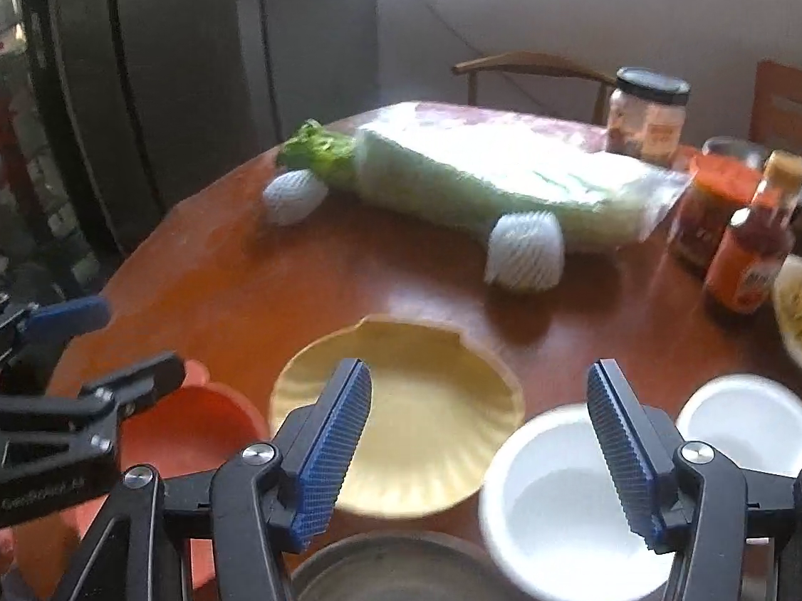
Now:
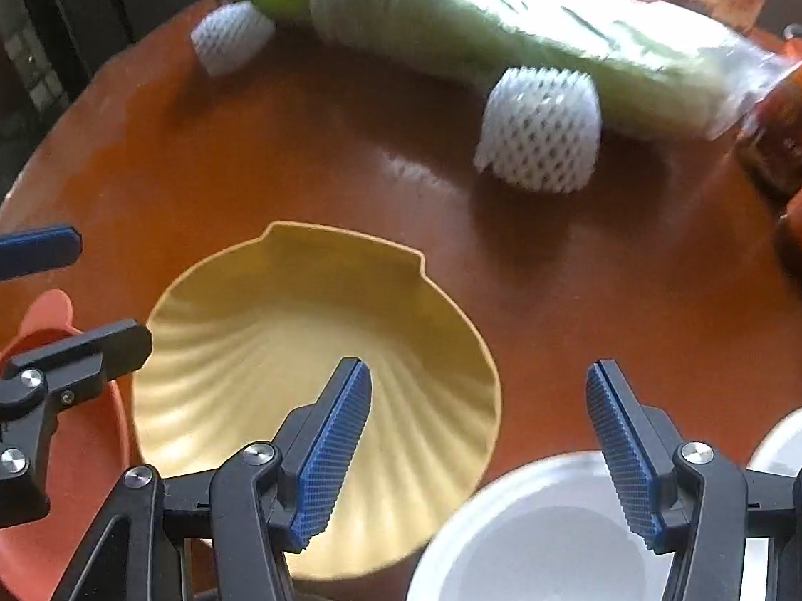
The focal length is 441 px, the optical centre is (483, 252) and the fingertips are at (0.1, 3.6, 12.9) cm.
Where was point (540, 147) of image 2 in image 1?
[527, 262]
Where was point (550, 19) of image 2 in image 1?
[524, 181]
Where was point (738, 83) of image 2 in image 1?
[652, 199]
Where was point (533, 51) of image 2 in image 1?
[516, 204]
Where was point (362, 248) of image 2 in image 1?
[421, 331]
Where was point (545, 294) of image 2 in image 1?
[541, 356]
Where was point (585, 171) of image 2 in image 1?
[557, 274]
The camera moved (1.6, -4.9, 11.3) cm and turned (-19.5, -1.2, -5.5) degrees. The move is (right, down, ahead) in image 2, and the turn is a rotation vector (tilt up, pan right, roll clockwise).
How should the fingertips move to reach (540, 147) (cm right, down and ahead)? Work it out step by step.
In image 1: (527, 262)
Lens distortion: too large to triangulate
Depth ≈ 19.9 cm
Right of the camera = (x − centre x) × depth / focal length = (540 − 483) × 19.9 / 441 = 2.6 cm
Down from the camera = (y − centre y) × depth / focal length = (147 − 252) × 19.9 / 441 = -4.7 cm
From the fingertips = (right, down, depth) − fingertips = (2.6, -4.7, 19.9) − (0.1, 3.6, 12.9) = (2.5, -8.3, 7.0) cm
Between the fingers? no
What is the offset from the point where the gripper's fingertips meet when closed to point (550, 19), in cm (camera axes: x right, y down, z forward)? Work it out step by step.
In image 1: (524, 181)
Lens distortion: too large to triangulate
Depth ≈ 22.4 cm
Right of the camera ≈ 3.8 cm
Down from the camera ≈ -13.3 cm
From the fingertips = (right, down, depth) − fingertips = (3.8, -13.3, 22.4) − (0.1, 3.6, 12.9) = (3.7, -16.9, 9.5) cm
Between the fingers? no
